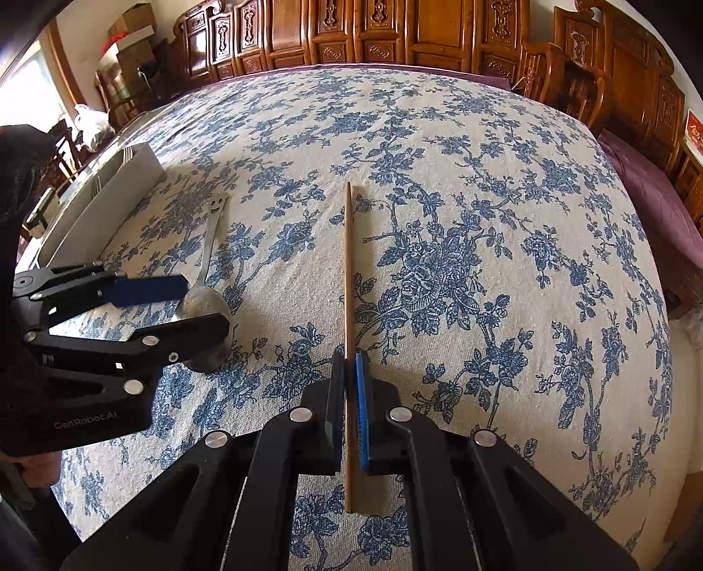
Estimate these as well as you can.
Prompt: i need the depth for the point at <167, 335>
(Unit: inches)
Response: Somewhere near 4 inches.

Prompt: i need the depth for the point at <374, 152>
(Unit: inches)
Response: Somewhere near 9 inches.

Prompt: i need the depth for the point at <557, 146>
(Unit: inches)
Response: Somewhere near 9 inches.

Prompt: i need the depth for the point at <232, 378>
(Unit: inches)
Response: Somewhere near 5 inches.

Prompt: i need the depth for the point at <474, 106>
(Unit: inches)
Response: Somewhere near 11 inches.

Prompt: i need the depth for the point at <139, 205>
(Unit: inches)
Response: Somewhere near 9 inches.

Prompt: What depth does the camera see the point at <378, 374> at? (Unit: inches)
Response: Depth: 5 inches.

